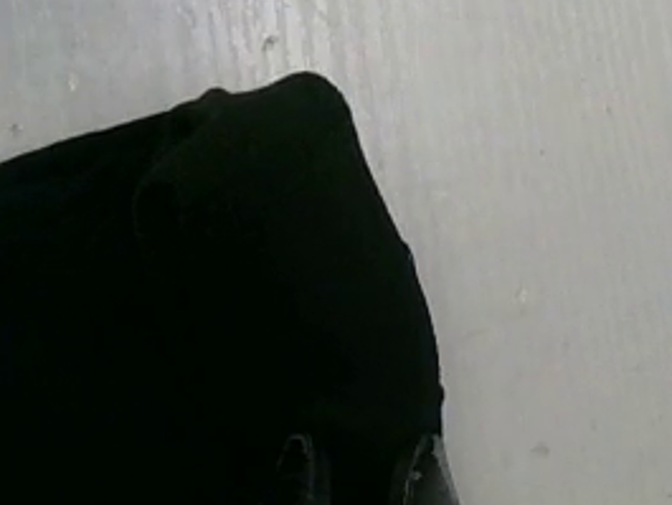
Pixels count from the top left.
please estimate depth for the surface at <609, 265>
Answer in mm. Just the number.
179
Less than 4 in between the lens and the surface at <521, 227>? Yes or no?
No.
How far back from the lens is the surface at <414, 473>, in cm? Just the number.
12.6
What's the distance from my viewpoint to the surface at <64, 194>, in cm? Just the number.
14.9
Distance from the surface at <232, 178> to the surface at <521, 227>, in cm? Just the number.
5.5
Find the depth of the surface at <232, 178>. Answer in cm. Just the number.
14.9
